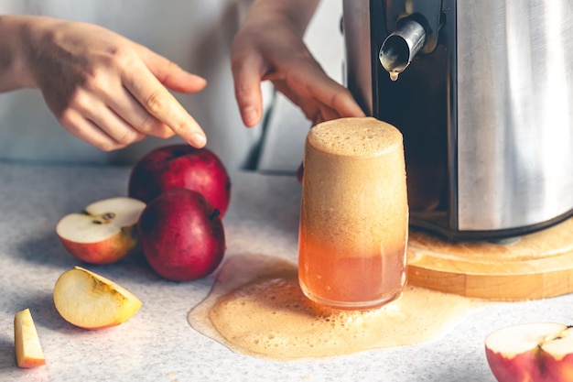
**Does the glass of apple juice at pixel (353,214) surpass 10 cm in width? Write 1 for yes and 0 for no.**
0

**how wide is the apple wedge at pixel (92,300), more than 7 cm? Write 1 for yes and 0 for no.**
0

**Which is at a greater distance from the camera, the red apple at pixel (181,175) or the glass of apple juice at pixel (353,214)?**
The red apple is further.

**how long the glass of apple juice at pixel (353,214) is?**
It comes to about 12.6 cm.

